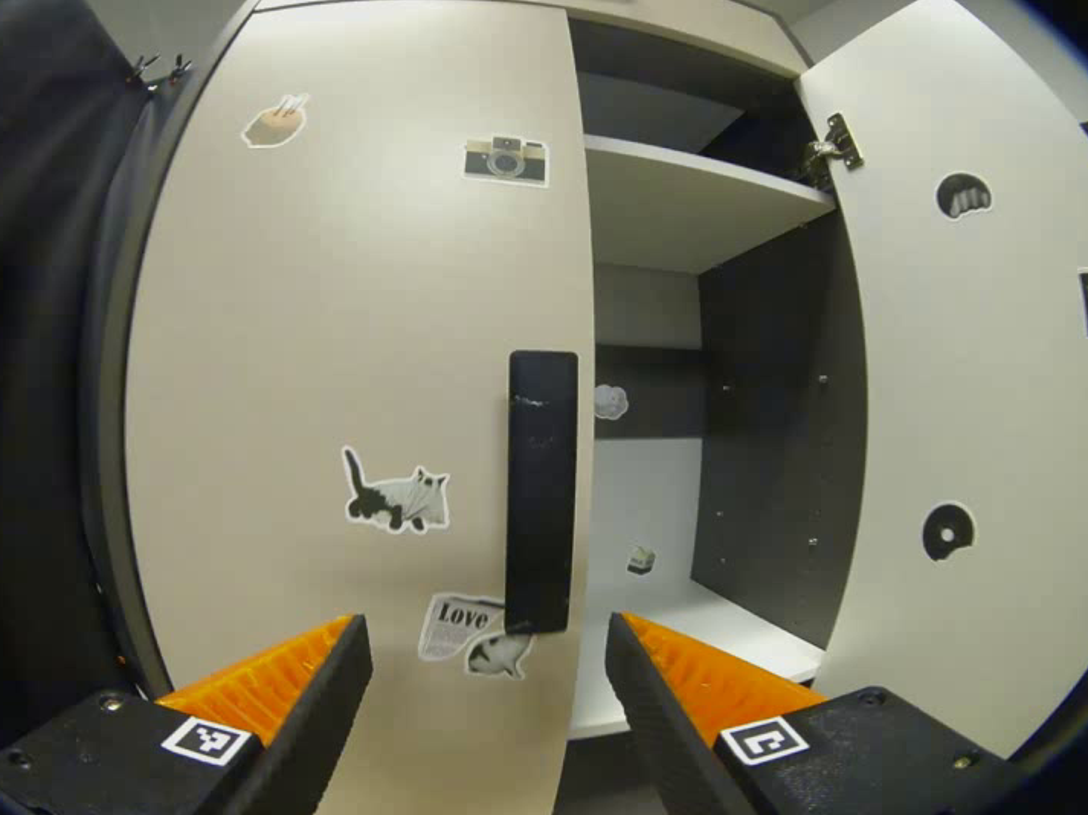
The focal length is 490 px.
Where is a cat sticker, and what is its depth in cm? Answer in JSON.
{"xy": [400, 504], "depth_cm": 22.8}
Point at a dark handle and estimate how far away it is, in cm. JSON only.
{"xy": [542, 447], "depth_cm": 20.0}
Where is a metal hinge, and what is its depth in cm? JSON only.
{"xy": [827, 150], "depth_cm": 27.3}
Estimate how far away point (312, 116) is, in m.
0.224
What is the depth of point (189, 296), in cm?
21.2
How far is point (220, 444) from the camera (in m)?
0.215
